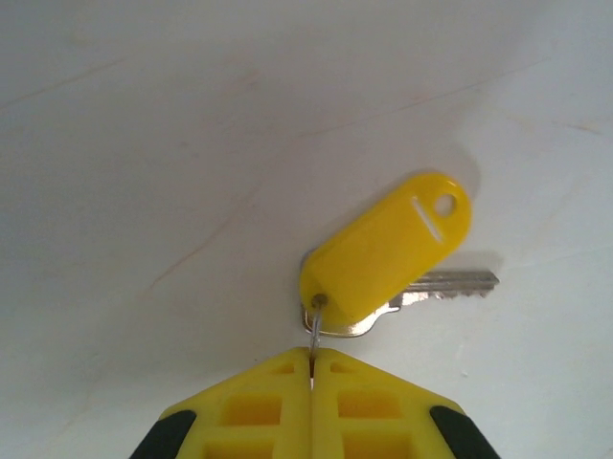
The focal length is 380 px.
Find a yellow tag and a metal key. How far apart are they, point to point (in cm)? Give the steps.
Yellow tag: at (369, 262), depth: about 9.3 cm
Metal key: at (437, 284), depth: about 10.0 cm
Difference in the image plane: about 2.1 cm
Depth difference = 10.0 - 9.3 = 0.7 cm
Total distance = sqrt(difference in the image plane^2 + depth difference^2) = sqrt(2.1^2 + 0.7^2) = 2.2 cm
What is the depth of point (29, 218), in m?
0.09
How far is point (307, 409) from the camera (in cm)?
6.5
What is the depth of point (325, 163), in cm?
8.9
